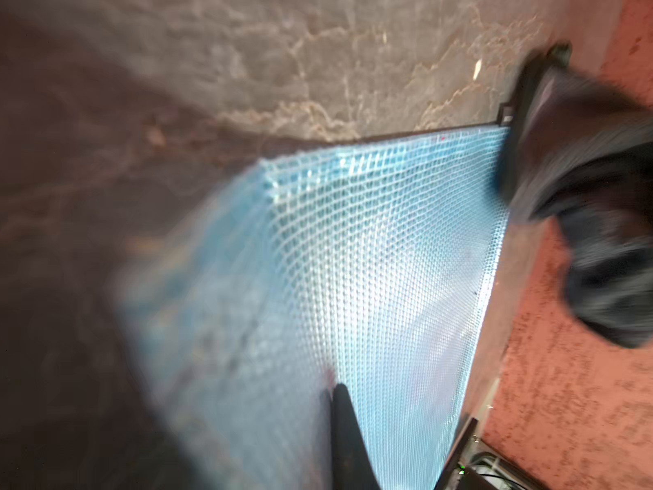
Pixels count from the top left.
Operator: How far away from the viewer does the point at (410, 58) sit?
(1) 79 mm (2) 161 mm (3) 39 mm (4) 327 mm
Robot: (1) 79 mm
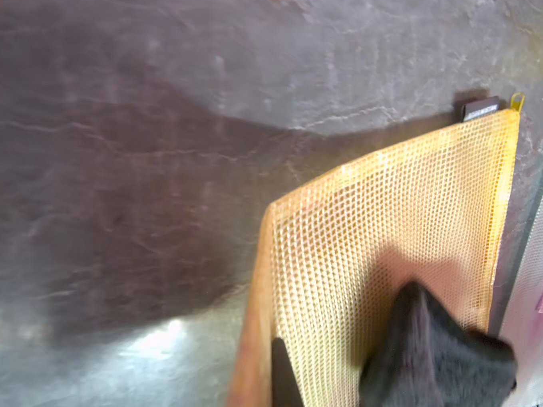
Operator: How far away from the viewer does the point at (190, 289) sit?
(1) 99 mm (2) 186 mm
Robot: (1) 99 mm
